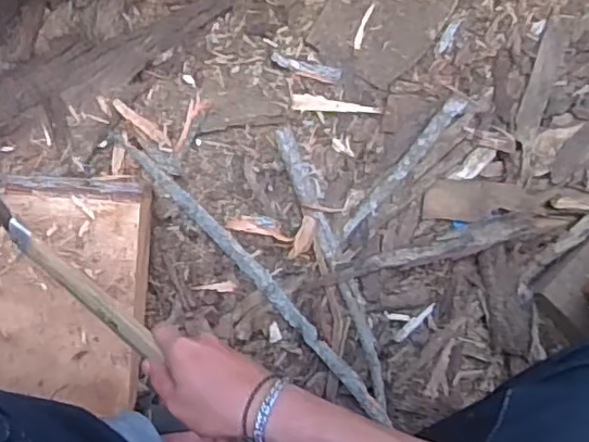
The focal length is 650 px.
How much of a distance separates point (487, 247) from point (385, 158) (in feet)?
0.597

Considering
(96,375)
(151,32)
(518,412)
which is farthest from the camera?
(151,32)

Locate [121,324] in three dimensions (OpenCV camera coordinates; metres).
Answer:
(-0.147, 0.088, 0.538)

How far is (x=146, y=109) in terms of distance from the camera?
89.8cm

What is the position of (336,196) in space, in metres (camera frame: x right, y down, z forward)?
(0.056, -0.033, 0.934)

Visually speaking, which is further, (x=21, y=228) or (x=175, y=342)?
(x=21, y=228)

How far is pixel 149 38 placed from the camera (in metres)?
0.893

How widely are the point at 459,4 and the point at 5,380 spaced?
0.754 meters

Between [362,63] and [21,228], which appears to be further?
[362,63]

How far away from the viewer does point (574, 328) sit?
901 mm

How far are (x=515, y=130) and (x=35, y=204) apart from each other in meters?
0.641

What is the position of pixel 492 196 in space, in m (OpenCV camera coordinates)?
(0.264, -0.031, 0.928)

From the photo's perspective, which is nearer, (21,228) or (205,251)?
(21,228)

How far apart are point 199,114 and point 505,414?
57.6 cm

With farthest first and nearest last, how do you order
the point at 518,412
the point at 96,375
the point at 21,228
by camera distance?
the point at 96,375
the point at 21,228
the point at 518,412

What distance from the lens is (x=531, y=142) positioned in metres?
0.948

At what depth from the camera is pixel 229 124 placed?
912 mm

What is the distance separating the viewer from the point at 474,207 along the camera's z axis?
36.45 inches

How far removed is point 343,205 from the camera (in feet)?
3.067

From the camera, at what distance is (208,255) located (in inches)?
36.14

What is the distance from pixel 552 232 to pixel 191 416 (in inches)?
25.30

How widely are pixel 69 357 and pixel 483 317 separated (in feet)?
1.818

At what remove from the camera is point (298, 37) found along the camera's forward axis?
93.6 cm
